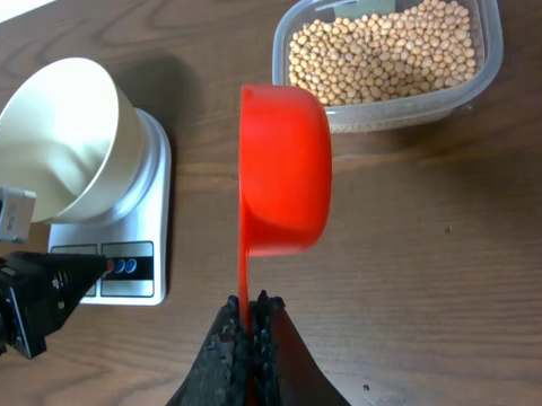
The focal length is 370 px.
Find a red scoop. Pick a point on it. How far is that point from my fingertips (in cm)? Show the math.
Where the fingertips would meet: at (240, 335), depth ≈ 9.5 cm
Red scoop: at (286, 168), depth ≈ 9.8 cm
Ahead = object depth − fingertip depth = 9.8 − 9.5 = 0.3 cm
Right of the fingertips ≈ 1.2 cm
Down from the fingertips ≈ -4.4 cm
Straight-line distance = √(ahead² + right² + down²) = √(0.3² + 1.2² + (-4.4)²) = 4.6 cm
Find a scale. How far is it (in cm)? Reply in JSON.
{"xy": [147, 191], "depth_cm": 37.7}
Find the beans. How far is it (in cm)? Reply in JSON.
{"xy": [381, 51], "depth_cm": 29.1}
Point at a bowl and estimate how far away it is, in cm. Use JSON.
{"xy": [60, 131], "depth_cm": 41.2}
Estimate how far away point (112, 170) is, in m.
0.316
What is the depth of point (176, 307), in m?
0.358
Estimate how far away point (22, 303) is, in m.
0.268
